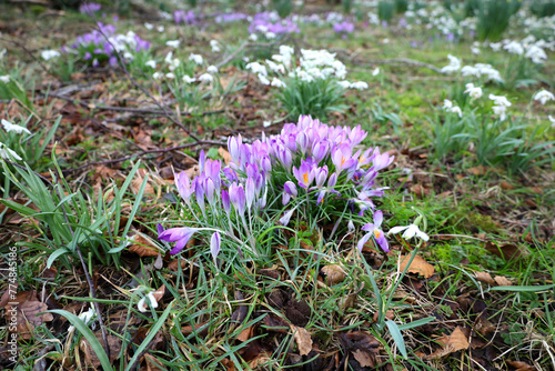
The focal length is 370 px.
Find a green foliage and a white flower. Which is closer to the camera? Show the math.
Green foliage: pixel (311, 97), depth ≈ 68.9 cm
White flower: pixel (409, 232), depth ≈ 34.2 cm
Comparison: 34.2 < 68.9
Closer: white flower
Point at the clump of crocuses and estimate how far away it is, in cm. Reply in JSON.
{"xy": [281, 184], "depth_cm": 44.0}
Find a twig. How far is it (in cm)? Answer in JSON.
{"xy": [143, 153], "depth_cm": 51.5}
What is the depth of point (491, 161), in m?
0.62
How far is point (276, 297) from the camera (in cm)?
36.8
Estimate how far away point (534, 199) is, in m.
0.56
